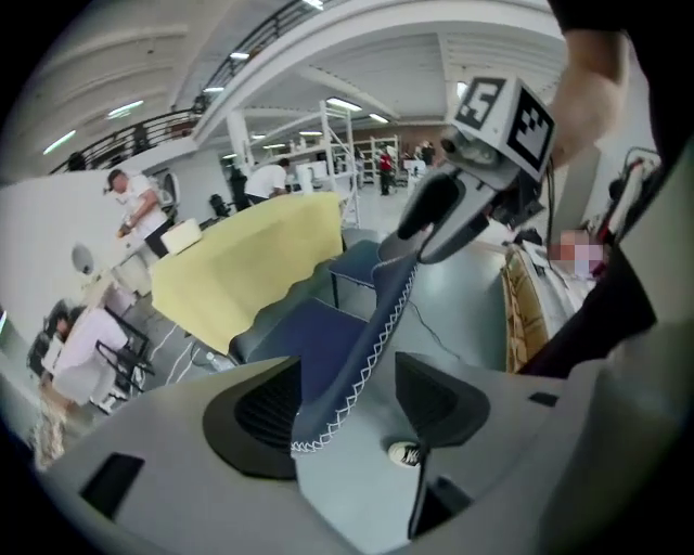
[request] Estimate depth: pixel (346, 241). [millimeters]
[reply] The camera is 2085 millimeters from pixel (346, 241).
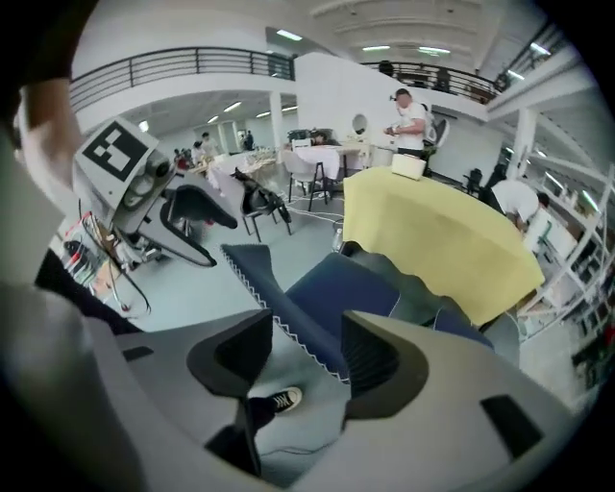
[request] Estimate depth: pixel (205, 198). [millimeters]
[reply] The camera is 175 millimeters from pixel (205, 198).
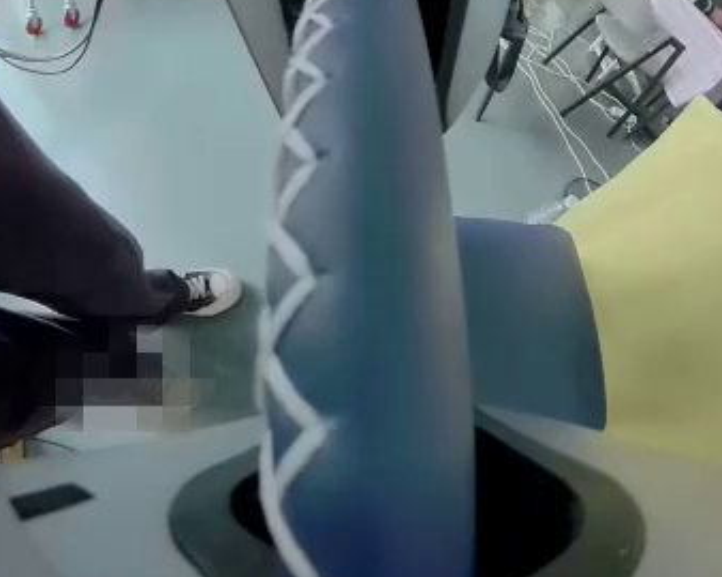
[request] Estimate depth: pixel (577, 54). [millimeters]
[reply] The camera is 1516 millimeters from pixel (577, 54).
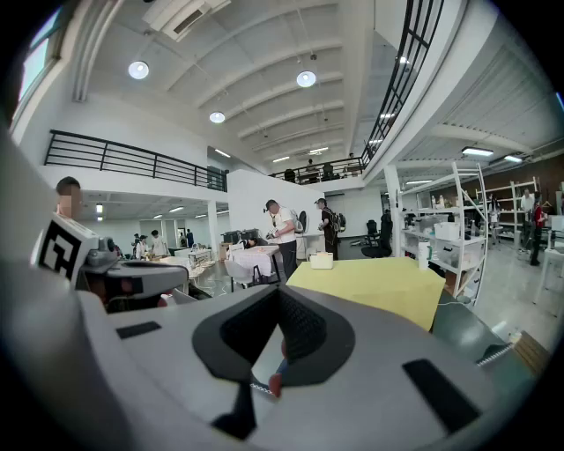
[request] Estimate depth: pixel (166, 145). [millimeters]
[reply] The camera is 3234 millimeters from pixel (166, 145).
